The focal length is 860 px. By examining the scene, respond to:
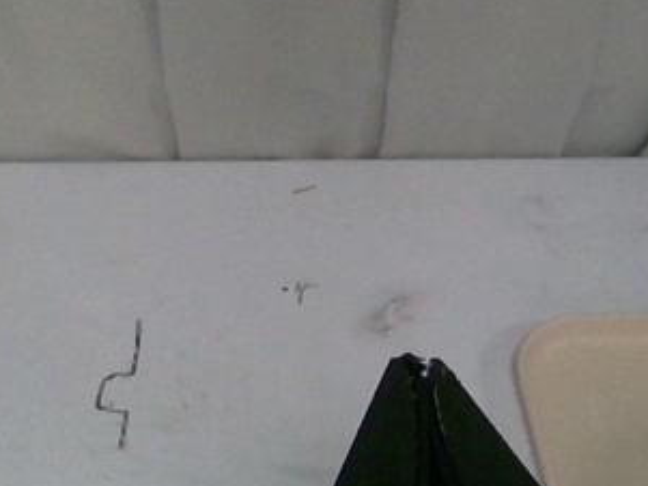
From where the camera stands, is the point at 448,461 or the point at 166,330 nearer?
the point at 448,461

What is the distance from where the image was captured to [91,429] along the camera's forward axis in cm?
36.7

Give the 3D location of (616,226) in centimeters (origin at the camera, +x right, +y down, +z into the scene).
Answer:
(16.1, -0.9, 47.3)

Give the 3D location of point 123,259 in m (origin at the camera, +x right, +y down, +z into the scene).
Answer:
(-0.104, 0.008, 0.449)

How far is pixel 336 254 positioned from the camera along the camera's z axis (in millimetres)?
452

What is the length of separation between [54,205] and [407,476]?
43.6cm

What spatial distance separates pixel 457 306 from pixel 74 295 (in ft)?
0.62

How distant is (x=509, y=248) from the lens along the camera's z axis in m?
0.46

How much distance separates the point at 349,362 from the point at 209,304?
0.251 feet

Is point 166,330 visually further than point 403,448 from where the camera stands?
Yes

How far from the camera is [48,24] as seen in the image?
42.9 cm

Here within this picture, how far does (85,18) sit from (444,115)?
203mm

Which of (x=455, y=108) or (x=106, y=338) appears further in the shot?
(x=455, y=108)

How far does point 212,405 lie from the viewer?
1.238ft

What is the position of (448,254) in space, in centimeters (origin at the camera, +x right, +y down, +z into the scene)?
(6.5, 0.6, 45.3)

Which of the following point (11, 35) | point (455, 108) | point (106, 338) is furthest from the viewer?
point (455, 108)

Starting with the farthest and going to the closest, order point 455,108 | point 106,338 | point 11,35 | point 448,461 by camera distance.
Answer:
point 455,108 → point 11,35 → point 106,338 → point 448,461

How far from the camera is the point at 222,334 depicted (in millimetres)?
409

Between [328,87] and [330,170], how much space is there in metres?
0.06

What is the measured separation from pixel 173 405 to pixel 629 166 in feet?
1.02

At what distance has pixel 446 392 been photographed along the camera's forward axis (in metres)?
0.09

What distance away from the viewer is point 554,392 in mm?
383

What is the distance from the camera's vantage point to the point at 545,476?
0.34m
